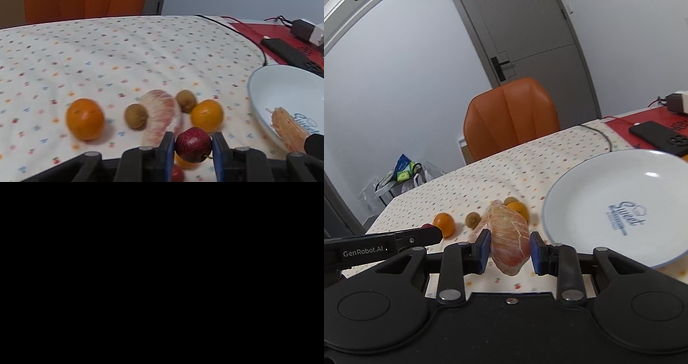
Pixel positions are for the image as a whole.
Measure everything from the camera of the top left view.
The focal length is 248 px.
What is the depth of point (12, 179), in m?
0.170
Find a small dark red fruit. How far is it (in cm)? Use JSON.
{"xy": [193, 144], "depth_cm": 13.9}
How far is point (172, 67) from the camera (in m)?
0.384
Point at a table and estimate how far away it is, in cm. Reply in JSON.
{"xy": [15, 64], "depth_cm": 30.2}
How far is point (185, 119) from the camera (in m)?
0.298
